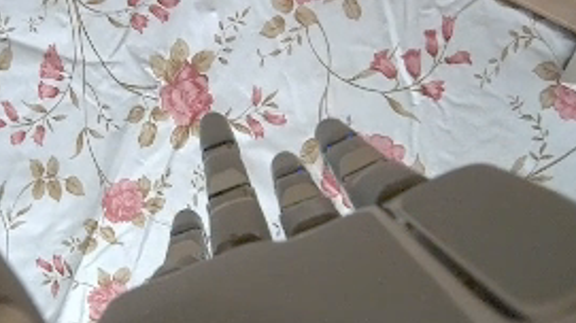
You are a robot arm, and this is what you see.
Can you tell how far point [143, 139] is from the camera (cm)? approximately 48.0 cm
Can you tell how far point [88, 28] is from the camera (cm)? approximately 45.4 cm
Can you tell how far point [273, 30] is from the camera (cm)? approximately 47.6 cm
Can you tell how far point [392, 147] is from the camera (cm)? approximately 51.7 cm
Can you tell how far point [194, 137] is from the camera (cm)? approximately 48.7 cm
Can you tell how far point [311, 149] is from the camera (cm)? approximately 50.6 cm
